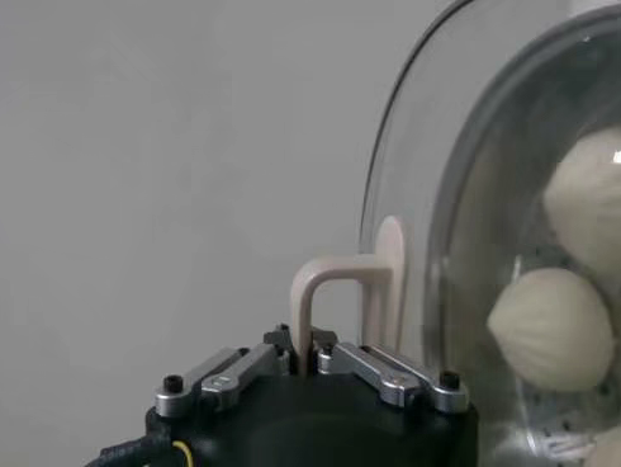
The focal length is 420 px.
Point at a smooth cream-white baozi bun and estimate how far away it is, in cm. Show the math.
Pixel: (546, 322)
Edges: (505, 359), (603, 306)
Span in the image = sqrt((603 - 505)^2 + (359 - 306)^2) = 111 px
Real span: about 6.2 cm
Depth = focal length * real span / span in the image = 420 * 6.2 / 111 = 23.5 cm
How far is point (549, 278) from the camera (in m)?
0.25
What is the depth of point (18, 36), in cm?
47.5
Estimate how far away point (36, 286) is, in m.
0.52
